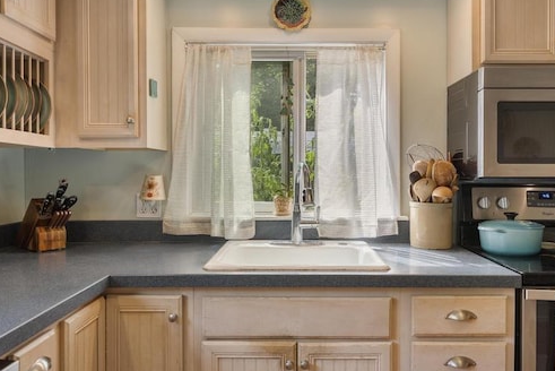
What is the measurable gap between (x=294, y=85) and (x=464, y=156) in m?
0.86

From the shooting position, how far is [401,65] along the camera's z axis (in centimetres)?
214

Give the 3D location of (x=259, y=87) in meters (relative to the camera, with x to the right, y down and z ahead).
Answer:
(-0.09, -0.49, 2.23)

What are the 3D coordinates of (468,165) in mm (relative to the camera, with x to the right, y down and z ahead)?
(815, -84, 1875)

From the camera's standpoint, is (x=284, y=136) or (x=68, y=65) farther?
(x=284, y=136)

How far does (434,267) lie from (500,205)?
622 mm

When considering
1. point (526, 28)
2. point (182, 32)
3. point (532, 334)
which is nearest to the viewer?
point (532, 334)

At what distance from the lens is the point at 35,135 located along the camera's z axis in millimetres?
1723

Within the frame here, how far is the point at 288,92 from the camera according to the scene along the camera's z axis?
87.3 inches

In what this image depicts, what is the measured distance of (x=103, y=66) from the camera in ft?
6.07

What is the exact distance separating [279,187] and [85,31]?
108 cm

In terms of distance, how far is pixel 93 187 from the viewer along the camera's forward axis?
2192 mm

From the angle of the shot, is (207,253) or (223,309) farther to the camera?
(207,253)

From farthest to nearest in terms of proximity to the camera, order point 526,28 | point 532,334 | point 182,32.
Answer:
point 182,32 → point 526,28 → point 532,334

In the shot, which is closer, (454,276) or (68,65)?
(454,276)

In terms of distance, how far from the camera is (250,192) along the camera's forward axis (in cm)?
211

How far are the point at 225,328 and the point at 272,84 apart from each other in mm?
1210

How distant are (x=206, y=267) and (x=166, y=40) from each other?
1.16 m

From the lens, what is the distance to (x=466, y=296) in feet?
4.91

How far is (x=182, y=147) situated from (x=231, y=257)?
1.91 ft

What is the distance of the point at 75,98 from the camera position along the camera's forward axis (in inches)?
72.9

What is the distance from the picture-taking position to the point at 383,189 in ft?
6.93

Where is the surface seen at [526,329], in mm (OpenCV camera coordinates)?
(825, 478, 1455)
